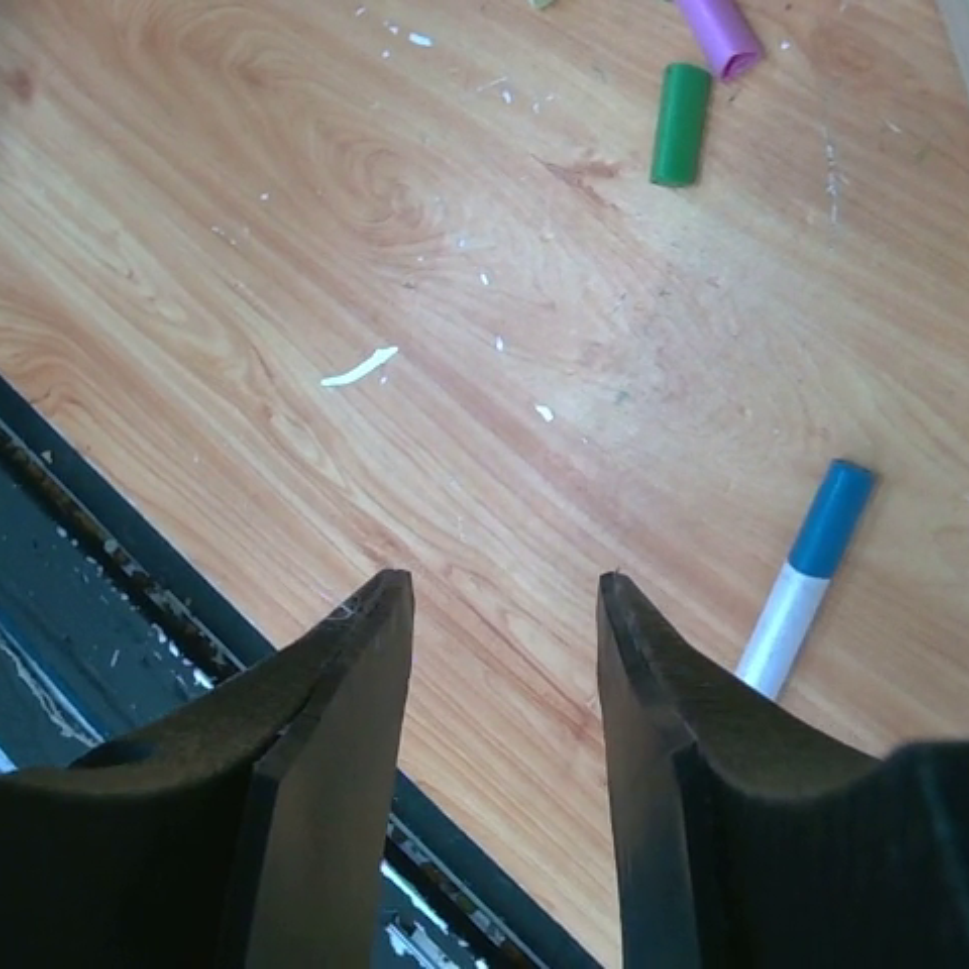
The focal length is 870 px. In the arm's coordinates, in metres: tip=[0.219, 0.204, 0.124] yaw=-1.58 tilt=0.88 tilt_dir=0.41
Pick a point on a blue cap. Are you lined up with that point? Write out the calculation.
Blue cap: at (840, 499)
Going straight down, the gripper lands at: (692, 518)
Gap right in the image ≈ 0.041 m
Gap up in the image ≈ 0.008 m
Image right, in the arm's axes = (cos(yaw), sin(yaw)) = (cos(-1.58), sin(-1.58)) = (-0.009, -1.000)
Image up, in the arm's axes = (-sin(yaw), cos(yaw)) = (1.000, -0.009)
Move = gap right · image right + gap up · image up = 0.041 · (-0.009, -1.000) + 0.008 · (1.000, -0.009) = (0.008, -0.041) m
Goal = tip + move = (0.219, 0.204) + (0.008, -0.041) = (0.227, 0.163) m
Length of the move = √(0.008² + (-0.041)²) = 0.042 m
Lined up (within 0.02 m)? 0.042 ≥ 0.02, so no
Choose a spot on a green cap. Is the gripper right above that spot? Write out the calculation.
Green cap: at (687, 89)
Going straight down, the gripper lands at: (692, 518)
Gap right in the image ≈ -0.001 m
Gap up in the image ≈ 0.117 m
Image right, in the arm's axes = (cos(yaw), sin(yaw)) = (cos(-1.58), sin(-1.58)) = (-0.009, -1.000)
Image up, in the arm's axes = (-sin(yaw), cos(yaw)) = (1.000, -0.009)
Move = gap right · image right + gap up · image up = -0.001 · (-0.009, -1.000) + 0.117 · (1.000, -0.009) = (0.117, 0.000) m
Goal = tip + move = (0.219, 0.204) + (0.117, 0.000) = (0.336, 0.204) m
Length of the move = √(0.117² + 0.000²) = 0.117 m
Lined up (within 0.02 m)? 0.117 ≥ 0.02, so no
